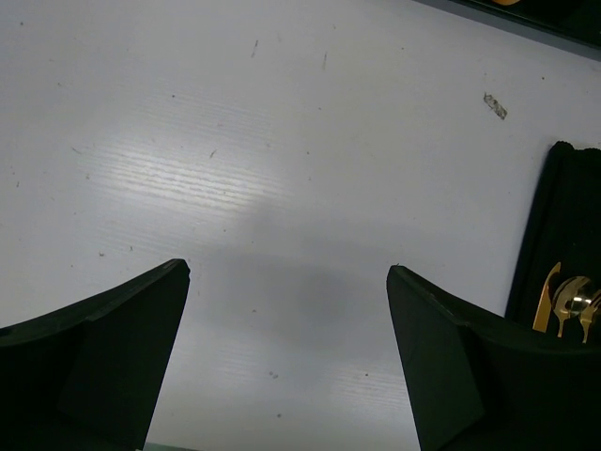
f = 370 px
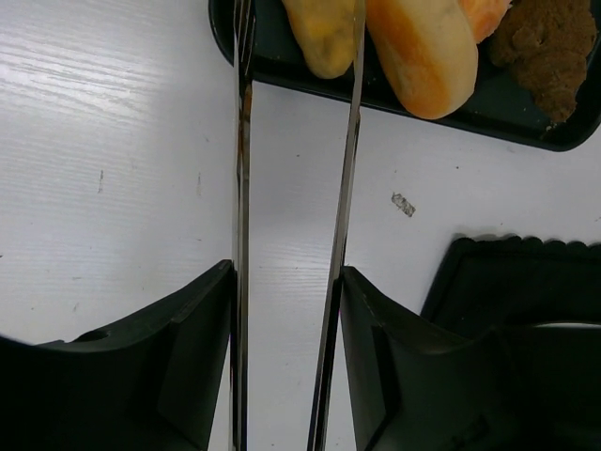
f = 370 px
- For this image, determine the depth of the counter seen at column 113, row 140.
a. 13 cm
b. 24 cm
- b
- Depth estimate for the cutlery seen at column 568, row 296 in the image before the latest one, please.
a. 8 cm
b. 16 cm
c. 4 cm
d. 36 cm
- d
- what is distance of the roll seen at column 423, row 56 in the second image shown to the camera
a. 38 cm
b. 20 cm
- b
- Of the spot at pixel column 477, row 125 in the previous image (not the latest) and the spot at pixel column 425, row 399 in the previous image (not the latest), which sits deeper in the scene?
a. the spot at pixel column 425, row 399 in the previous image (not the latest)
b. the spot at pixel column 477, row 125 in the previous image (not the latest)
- b
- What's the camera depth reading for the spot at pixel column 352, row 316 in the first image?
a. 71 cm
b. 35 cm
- b
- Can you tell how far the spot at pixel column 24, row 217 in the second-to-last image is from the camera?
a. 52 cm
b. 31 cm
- b
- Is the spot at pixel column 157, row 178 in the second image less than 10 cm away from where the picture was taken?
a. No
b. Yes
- a
